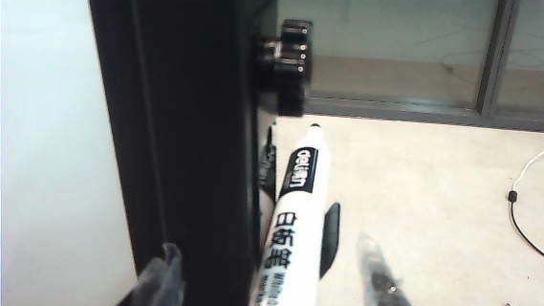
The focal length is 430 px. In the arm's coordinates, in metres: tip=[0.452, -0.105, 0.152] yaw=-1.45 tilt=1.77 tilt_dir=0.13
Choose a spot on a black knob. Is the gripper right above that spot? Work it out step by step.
Black knob: at (281, 60)
Going straight down, the gripper lands at: (270, 270)
Offset right in the image ~ 0.001 m
Offset up in the image ~ 0.006 m
Image right, in the arm's axes = (cos(yaw), sin(yaw)) = (cos(-1.45), sin(-1.45)) = (0.121, -0.993)
Image up, in the arm's axes = (-sin(yaw), cos(yaw)) = (0.993, 0.121)
Move = offset right * image right + offset up * image up = 0.001 * (0.121, -0.993) + 0.006 * (0.993, 0.121) = (0.006, 0.000) m
Goal = tip + move = (0.452, -0.105) + (0.006, 0.000) = (0.458, -0.105) m
Length of the move = sqrt(0.006**2 + 0.000**2) = 0.006 m
Lined up (within 0.02 m)? 0.006 < 0.02, so yes
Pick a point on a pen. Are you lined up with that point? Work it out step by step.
Pen: at (294, 228)
Going straight down, the gripper lands at: (270, 270)
Offset right in the image ~ 0.005 m
Offset up in the image ~ 0.015 m
Image right, in the arm's axes = (cos(yaw), sin(yaw)) = (cos(-1.45), sin(-1.45)) = (0.121, -0.993)
Image up, in the arm's axes = (-sin(yaw), cos(yaw)) = (0.993, 0.121)
Move = offset right * image right + offset up * image up = 0.005 * (0.121, -0.993) + 0.015 * (0.993, 0.121) = (0.015, -0.003) m
Goal = tip + move = (0.452, -0.105) + (0.015, -0.003) = (0.467, -0.108) m
Length of the move = sqrt(0.015**2 + (-0.003)**2) = 0.015 m
Lined up (within 0.02 m)? 0.015 < 0.02, so yes
